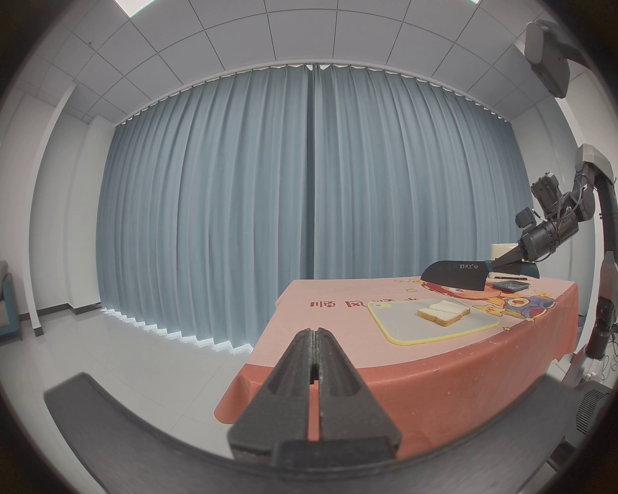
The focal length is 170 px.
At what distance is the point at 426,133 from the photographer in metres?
1.183

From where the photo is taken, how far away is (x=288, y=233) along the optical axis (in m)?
1.214

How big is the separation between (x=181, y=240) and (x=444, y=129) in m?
2.716

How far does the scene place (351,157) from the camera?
1.242m

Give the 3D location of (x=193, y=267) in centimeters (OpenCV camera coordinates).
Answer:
(-96.8, 19.3, 123.7)

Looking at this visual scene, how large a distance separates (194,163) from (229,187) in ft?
1.598

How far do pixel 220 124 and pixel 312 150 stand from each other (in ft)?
2.991

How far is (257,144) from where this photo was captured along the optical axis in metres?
1.209

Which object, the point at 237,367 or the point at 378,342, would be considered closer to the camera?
the point at 378,342

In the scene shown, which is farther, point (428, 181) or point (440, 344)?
point (428, 181)

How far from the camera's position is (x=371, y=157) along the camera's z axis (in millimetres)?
1222

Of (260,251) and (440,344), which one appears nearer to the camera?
(440,344)

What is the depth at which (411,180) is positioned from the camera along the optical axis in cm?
118.8

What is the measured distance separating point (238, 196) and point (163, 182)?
2.806 ft

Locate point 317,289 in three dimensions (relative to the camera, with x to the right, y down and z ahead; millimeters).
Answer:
(33, 155, 565)

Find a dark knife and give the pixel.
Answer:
(458, 272)

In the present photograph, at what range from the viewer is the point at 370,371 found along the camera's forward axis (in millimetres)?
166

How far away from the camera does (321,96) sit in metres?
1.195
